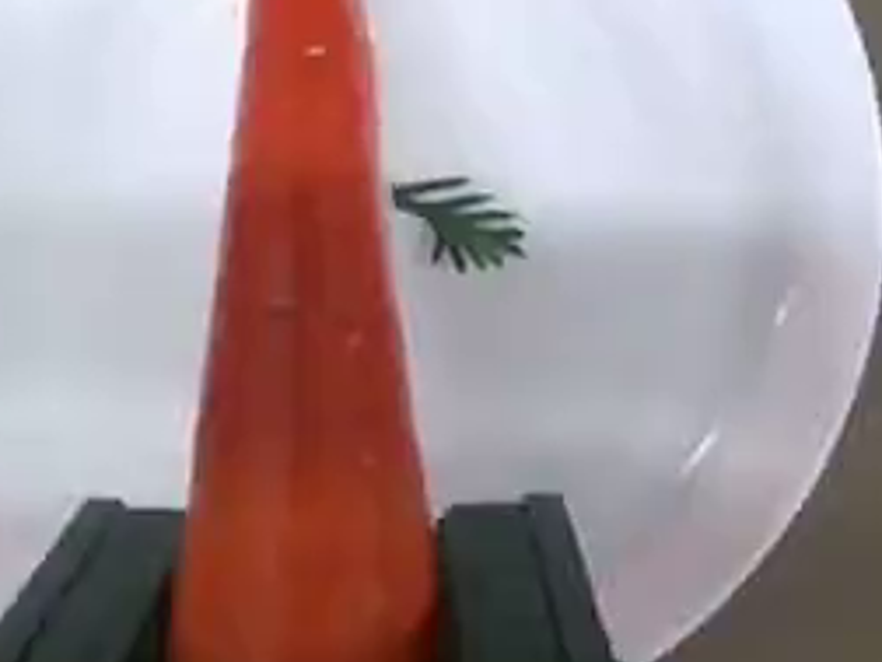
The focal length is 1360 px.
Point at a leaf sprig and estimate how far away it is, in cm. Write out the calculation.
Position in the image: (477, 232)
Edge pixels: (453, 175), (465, 269)
Size in pixels = √((465 − 453)² + (269 − 175)²) = 95 px
Actual size ≈ 1.7 cm
Distance from the camera = focal length × actual size ÷ size in pixels = 1360 × 1.7 ÷ 95 = 24.3 cm
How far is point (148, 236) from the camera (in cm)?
23.1
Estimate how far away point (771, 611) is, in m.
0.247
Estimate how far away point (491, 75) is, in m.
0.236
